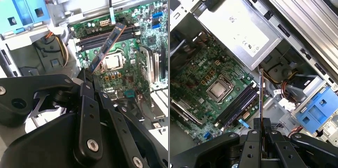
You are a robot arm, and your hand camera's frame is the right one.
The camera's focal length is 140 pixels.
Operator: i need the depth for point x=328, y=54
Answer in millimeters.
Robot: Its depth is about 408 mm.
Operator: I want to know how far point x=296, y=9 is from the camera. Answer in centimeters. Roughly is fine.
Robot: Depth: 39 cm.
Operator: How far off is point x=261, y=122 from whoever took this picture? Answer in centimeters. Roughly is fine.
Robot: Close to 15 cm.
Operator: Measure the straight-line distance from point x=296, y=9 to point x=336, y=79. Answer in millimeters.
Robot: Around 251 mm.
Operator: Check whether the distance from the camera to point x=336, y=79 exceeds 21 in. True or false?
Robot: False.
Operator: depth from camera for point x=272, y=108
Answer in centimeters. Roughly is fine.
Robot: Roughly 42 cm from the viewpoint.
